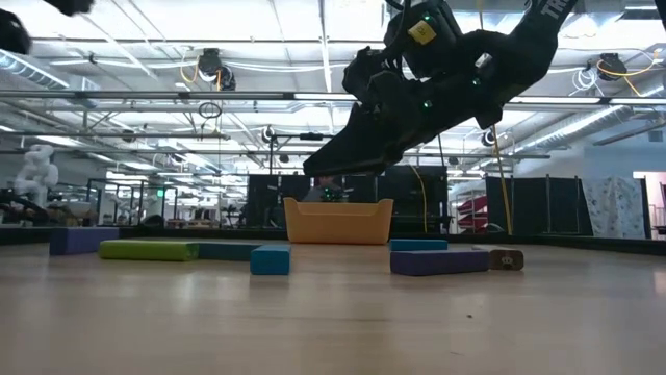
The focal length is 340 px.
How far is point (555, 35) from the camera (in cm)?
35.6
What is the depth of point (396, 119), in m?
0.267
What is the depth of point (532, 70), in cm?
34.4
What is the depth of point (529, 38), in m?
0.342
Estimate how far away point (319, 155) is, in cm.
33.6
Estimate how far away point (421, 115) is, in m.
0.272
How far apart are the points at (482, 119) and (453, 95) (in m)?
0.059
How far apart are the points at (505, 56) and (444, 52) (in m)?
0.058
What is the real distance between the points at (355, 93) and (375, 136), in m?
0.097
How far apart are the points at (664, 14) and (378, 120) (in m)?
0.385
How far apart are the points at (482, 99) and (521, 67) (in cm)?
4.6
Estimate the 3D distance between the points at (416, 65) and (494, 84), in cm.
8.8
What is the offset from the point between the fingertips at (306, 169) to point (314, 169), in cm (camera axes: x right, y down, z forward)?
0.9, 0.1, -1.6
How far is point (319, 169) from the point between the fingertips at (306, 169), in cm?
2.2
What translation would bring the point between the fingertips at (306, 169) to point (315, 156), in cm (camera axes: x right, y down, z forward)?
1.0, -1.2, -1.5
